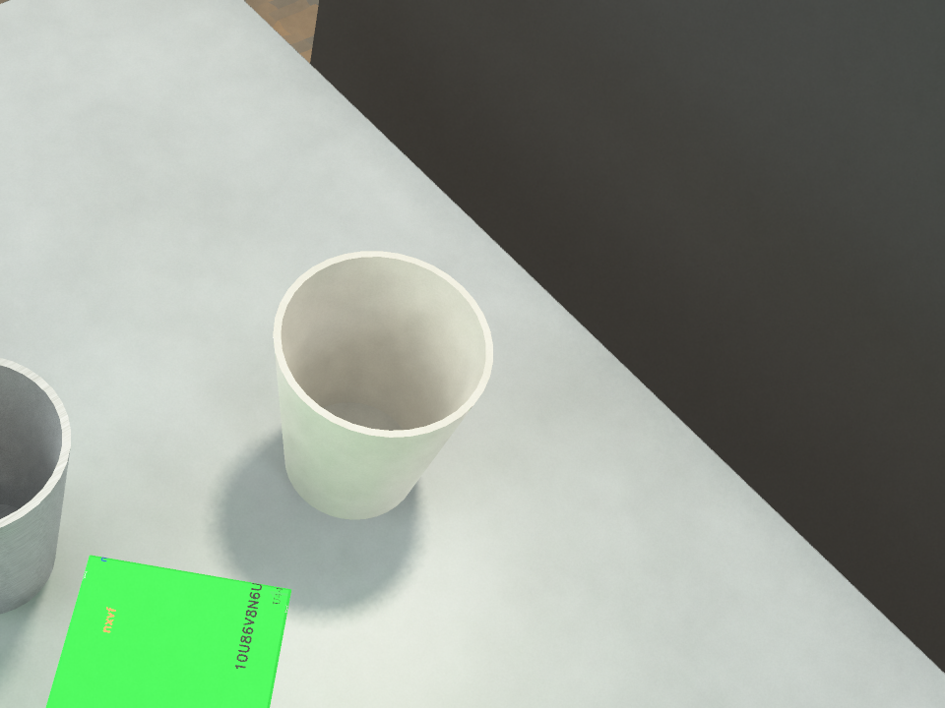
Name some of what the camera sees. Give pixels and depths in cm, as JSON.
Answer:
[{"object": "cup", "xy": [374, 374], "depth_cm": 58.7}]

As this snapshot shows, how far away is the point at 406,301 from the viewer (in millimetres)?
549

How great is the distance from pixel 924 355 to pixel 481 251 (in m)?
0.25

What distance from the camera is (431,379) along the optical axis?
1.862 feet

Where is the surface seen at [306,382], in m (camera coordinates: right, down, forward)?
(-0.074, 0.013, 0.571)

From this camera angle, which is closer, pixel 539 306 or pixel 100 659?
pixel 100 659

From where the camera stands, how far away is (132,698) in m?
0.35

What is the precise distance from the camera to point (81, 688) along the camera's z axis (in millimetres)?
345

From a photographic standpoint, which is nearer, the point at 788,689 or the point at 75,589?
the point at 75,589

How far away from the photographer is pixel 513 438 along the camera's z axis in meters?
0.62

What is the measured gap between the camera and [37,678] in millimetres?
508

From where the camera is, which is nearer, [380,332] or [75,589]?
[75,589]

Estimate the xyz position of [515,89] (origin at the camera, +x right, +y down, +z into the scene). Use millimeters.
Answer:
(28, -172, 826)

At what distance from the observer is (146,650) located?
1.164 feet

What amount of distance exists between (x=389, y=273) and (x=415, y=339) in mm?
38

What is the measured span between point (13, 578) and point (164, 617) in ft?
0.51

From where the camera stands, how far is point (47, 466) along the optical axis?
1.635 ft

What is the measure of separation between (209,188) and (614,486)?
0.26m
